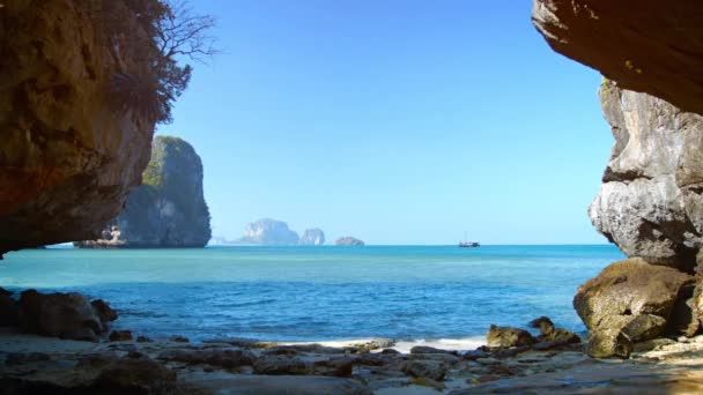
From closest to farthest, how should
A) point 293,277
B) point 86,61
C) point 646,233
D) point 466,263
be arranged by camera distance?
point 86,61 → point 646,233 → point 293,277 → point 466,263

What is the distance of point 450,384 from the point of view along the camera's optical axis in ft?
25.8

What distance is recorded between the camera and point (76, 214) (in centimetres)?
1311

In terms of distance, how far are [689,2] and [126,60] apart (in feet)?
35.1

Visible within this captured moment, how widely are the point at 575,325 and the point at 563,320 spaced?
1.22 m

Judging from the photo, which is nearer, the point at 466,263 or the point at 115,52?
the point at 115,52

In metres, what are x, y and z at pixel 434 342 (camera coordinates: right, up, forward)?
(2.36, -4.15, 14.03)

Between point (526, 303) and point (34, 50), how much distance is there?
22.4 meters

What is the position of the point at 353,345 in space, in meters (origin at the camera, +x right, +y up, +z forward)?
(0.05, -3.90, 12.91)

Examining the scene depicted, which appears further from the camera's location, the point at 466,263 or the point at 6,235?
the point at 466,263

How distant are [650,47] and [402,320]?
1529cm

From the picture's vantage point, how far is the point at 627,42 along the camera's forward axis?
4309mm

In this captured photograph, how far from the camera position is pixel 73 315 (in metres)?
12.9

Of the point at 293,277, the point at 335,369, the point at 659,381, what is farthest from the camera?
the point at 293,277

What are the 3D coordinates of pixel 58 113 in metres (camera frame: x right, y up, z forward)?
(-5.07, 1.45, 8.50)

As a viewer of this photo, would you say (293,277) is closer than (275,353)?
No

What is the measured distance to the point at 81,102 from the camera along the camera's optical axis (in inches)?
356

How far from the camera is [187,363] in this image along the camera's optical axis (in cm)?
878

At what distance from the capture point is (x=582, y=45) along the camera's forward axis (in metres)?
4.75

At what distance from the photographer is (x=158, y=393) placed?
198 inches

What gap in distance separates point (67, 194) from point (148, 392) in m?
8.33

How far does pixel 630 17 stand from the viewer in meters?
3.86

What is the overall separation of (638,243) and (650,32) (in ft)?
40.4
